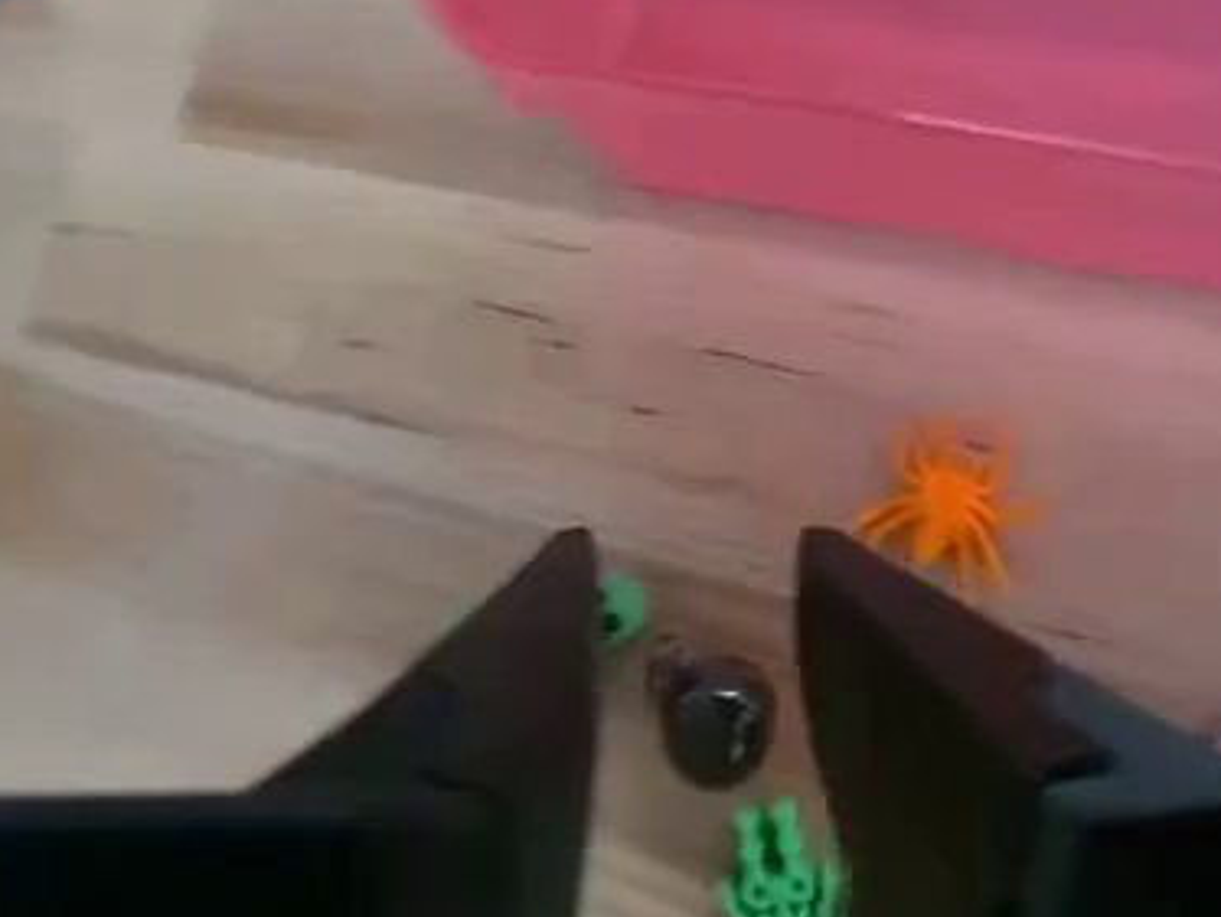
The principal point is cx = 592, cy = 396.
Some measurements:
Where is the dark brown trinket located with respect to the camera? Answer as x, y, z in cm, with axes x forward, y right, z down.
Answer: (17.0, 1.7, 5.3)
